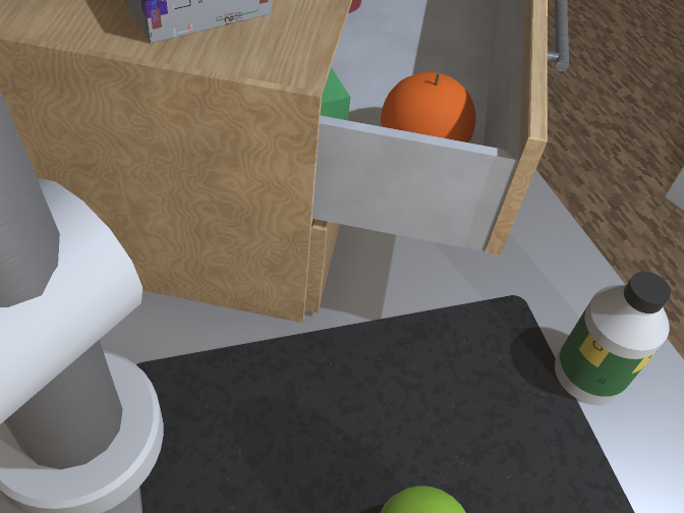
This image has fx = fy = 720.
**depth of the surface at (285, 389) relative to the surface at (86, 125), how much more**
The surface at (285, 389) is 9.9 centimeters farther back.

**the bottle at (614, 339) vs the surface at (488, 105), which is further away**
The surface at (488, 105) sits farther back.

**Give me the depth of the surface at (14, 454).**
I'd estimate 51.3 centimeters.

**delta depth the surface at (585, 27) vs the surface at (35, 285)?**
About 231.0 centimeters further away.

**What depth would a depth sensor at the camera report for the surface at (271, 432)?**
57.8 centimeters or so.

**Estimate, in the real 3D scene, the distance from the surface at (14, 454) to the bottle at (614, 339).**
Estimated: 45.4 centimeters.

